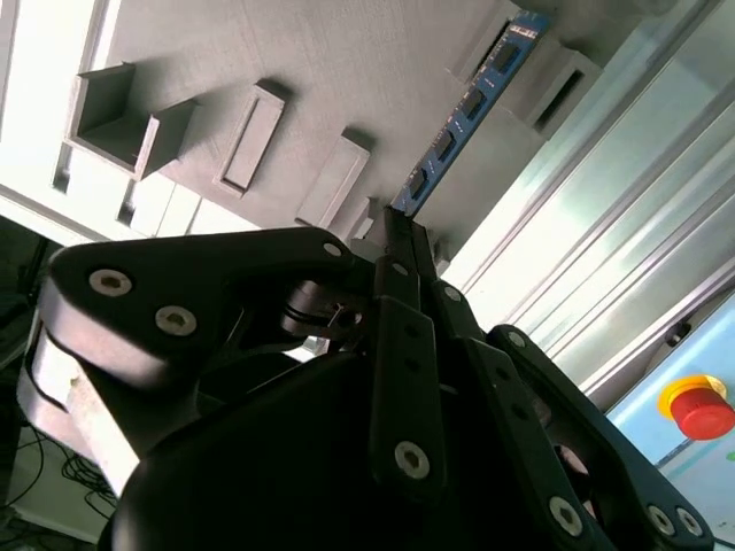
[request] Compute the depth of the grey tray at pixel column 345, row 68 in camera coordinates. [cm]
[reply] 21.5 centimeters
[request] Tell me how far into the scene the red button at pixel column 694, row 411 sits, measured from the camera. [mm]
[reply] 247 millimeters
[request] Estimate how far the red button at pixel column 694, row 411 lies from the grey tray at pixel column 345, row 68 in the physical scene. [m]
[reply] 0.259 meters
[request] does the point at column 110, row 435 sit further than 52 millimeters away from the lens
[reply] yes
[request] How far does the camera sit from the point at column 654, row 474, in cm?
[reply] 9.2 centimeters
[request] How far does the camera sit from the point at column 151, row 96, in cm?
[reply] 22.9 centimeters
